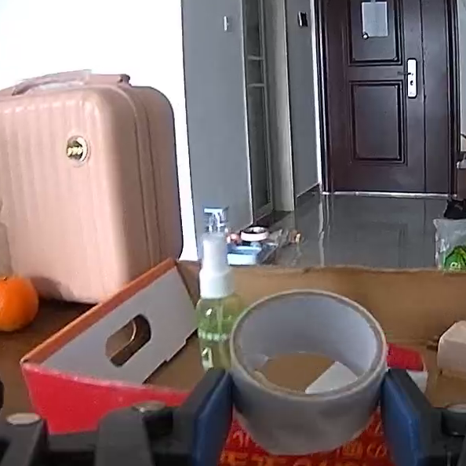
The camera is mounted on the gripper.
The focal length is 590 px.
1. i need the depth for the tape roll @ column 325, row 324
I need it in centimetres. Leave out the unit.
15.7
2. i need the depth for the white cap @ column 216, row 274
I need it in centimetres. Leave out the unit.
37.8
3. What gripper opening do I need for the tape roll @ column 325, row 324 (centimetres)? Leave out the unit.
3.5
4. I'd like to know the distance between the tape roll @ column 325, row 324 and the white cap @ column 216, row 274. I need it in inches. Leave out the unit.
9.1
